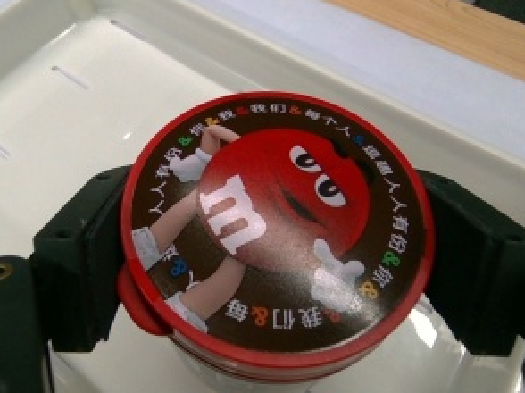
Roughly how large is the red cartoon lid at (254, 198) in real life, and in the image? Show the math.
Actual size: about 6.4 cm
Endpoints: (190, 110), (364, 351)
Apparent size = sqrt((364 - 190)^2 + (351 - 110)^2) = 297 px
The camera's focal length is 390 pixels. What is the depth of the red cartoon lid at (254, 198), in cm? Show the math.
Depth = focal length * actual size / apparent size = 390 * 6.4 / 297 = 8.4 cm
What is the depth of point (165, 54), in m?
0.262
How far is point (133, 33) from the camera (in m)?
0.272
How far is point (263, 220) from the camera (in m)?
0.081
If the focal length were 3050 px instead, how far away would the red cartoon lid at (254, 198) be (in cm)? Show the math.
Depth = focal length * actual size / apparent size = 3050 * 6.4 / 297 = 65.7 cm
